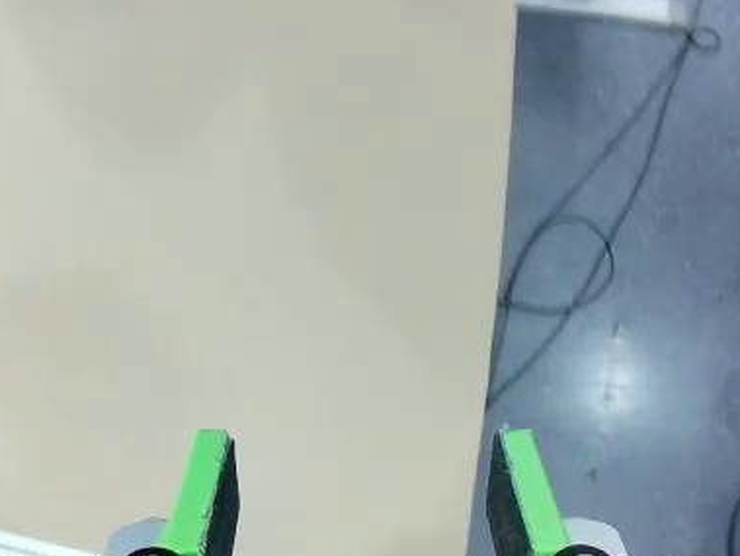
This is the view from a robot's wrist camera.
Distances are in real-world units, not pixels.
Euclidean the spot at pixel [573, 32]–the spot at pixel [213, 418] = 1.19m
the spot at pixel [633, 287] depth (from camera) = 1.48m
which nearer the spot at pixel [680, 24] or the spot at pixel [301, 39] = the spot at pixel [301, 39]
more remote of the spot at pixel [340, 356] and the spot at pixel [520, 127] = the spot at pixel [520, 127]
